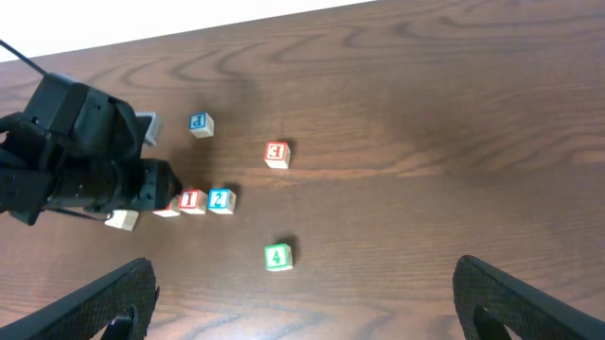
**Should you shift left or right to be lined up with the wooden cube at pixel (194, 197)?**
Left

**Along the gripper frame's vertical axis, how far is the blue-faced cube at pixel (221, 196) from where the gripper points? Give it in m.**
0.151 m down

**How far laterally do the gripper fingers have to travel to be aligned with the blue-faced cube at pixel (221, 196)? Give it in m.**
0.115 m left

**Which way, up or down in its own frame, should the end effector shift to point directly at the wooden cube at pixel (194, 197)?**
Down

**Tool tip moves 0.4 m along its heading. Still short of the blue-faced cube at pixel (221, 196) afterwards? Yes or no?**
No

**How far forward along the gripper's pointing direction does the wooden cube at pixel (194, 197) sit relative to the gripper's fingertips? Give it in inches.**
12.7 in

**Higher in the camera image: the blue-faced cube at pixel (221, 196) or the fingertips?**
The blue-faced cube at pixel (221, 196)

